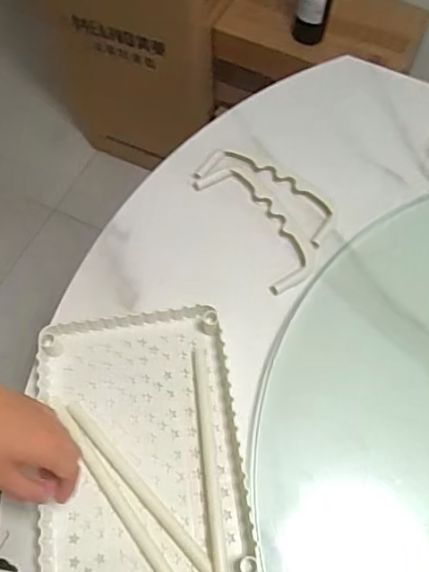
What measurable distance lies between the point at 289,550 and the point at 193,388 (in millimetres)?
186

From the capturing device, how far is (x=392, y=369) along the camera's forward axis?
0.596m

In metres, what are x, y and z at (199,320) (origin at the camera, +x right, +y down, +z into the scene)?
(-0.017, 0.040, 0.612)

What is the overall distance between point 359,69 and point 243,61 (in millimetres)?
612

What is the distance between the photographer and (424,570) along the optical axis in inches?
19.22

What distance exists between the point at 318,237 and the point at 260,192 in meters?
0.098

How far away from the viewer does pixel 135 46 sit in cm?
129.8

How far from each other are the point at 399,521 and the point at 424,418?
110 millimetres

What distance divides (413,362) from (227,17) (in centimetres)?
96.8

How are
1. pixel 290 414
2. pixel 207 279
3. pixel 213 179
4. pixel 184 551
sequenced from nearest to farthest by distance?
pixel 184 551, pixel 290 414, pixel 207 279, pixel 213 179

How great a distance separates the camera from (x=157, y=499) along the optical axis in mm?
532

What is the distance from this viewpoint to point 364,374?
0.596 meters

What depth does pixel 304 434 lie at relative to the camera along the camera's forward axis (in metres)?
0.563

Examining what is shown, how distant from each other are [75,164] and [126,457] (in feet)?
4.422

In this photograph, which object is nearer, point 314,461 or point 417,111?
point 314,461

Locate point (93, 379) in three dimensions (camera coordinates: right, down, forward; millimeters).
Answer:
(-132, 102, 592)

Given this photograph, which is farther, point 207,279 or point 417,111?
point 417,111

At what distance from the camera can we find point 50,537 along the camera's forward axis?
0.514 meters

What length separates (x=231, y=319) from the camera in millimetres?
624

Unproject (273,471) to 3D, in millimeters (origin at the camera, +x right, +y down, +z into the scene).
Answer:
(60, 187, 543)

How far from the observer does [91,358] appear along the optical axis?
1.980ft

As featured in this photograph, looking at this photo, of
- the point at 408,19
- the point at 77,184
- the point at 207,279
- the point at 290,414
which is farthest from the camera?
the point at 77,184

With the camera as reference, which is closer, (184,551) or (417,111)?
(184,551)
